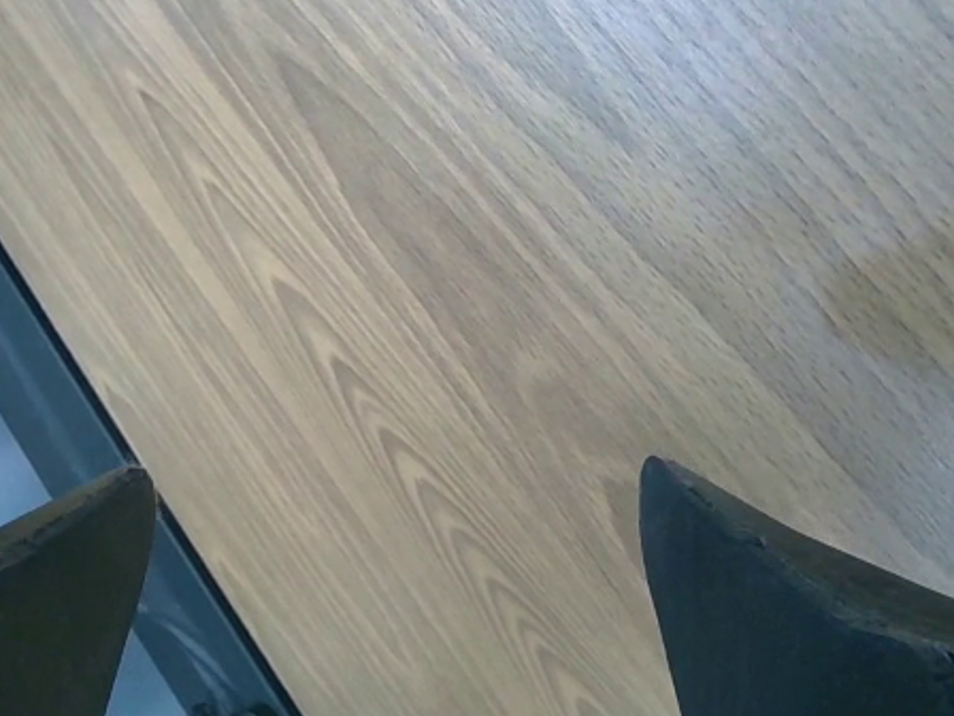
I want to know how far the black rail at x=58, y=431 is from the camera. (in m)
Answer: That's 0.496 m.
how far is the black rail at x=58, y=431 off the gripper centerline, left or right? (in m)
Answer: Roughly 0.210 m to the left for the black rail at x=58, y=431.
